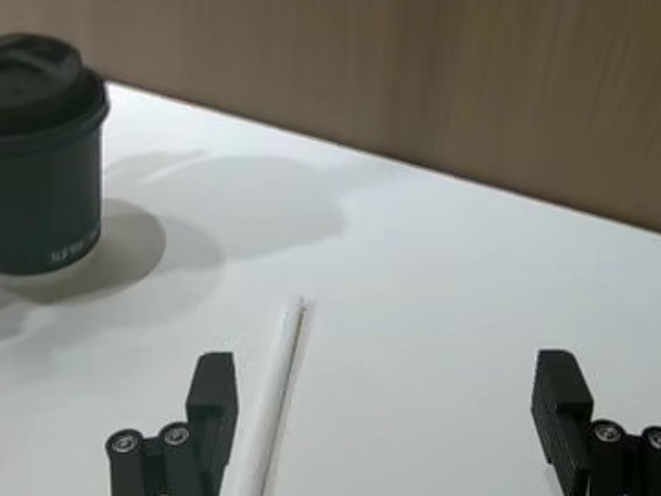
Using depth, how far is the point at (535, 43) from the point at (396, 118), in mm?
98 mm
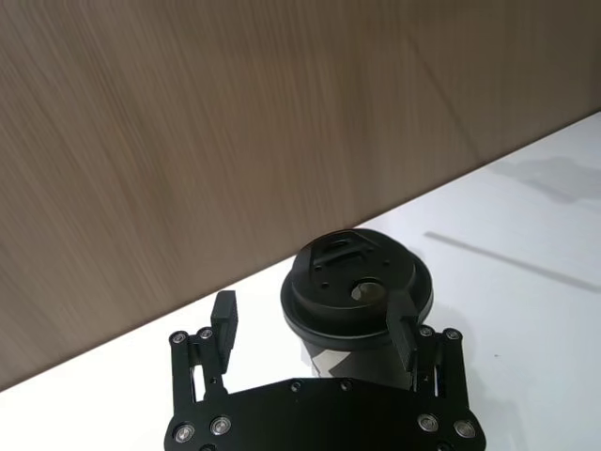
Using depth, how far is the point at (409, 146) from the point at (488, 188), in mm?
112 mm
